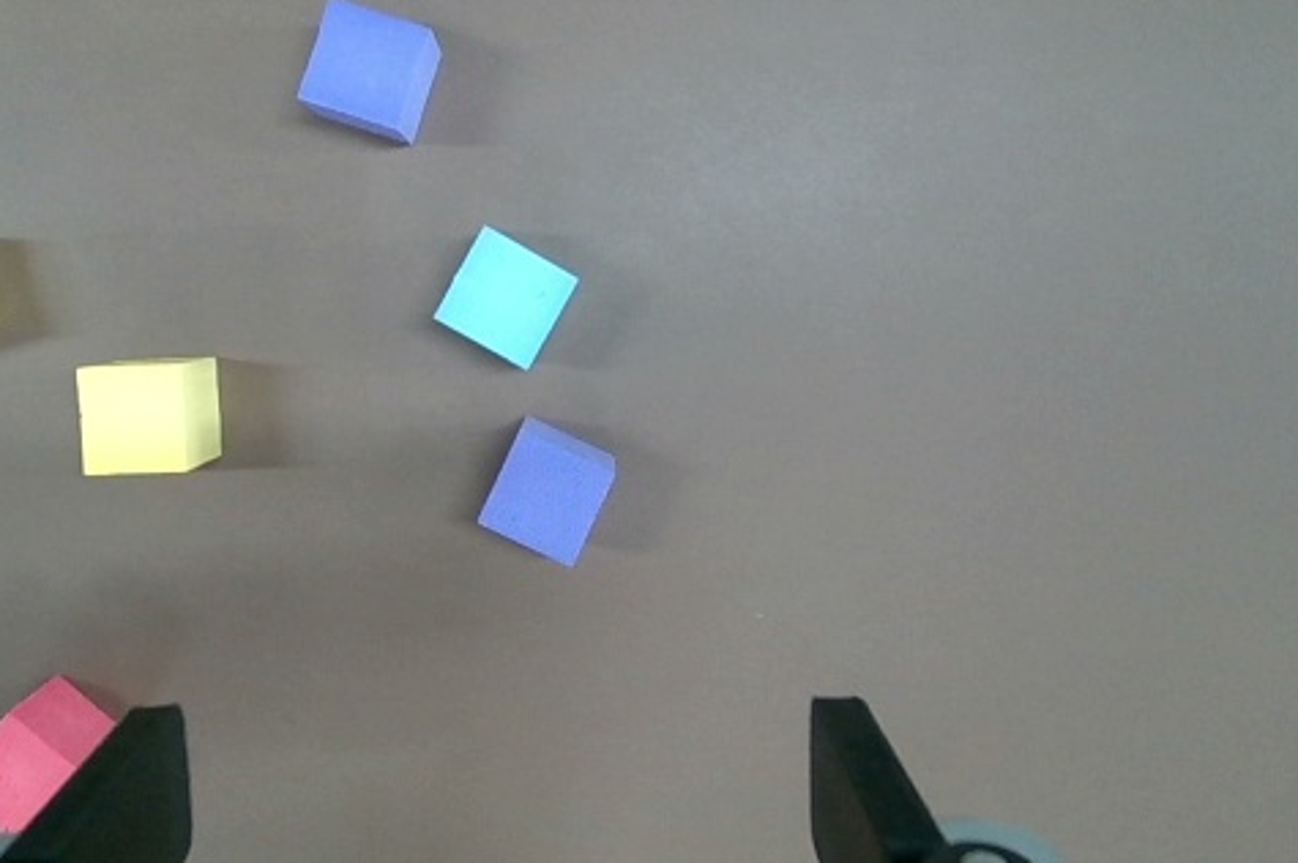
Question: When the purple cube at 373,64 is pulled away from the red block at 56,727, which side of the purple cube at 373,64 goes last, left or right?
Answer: left

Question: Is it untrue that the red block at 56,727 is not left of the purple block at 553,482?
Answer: yes

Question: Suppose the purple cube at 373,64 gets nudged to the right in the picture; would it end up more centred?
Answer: yes

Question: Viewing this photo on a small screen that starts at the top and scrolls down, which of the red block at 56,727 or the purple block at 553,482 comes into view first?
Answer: the purple block

